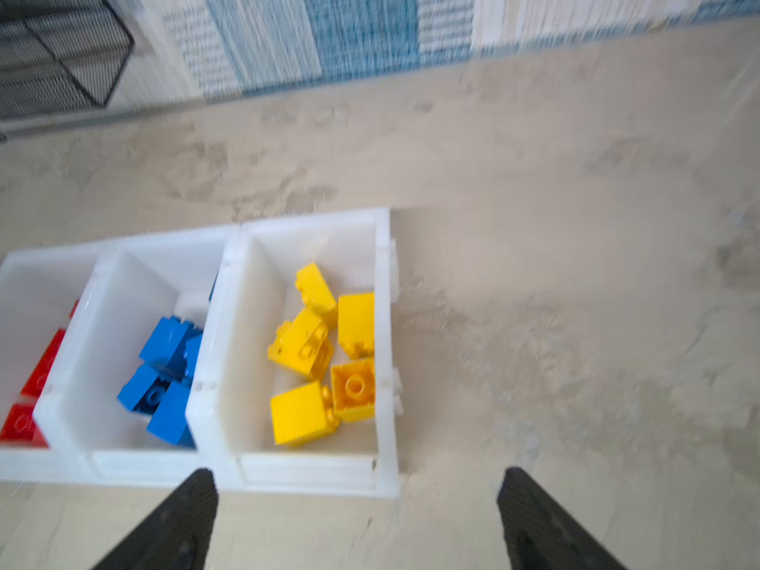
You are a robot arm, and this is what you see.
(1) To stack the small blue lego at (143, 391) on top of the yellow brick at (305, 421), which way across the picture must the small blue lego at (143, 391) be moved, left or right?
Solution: Right.
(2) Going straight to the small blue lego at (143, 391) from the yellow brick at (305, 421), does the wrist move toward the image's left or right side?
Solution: Left.
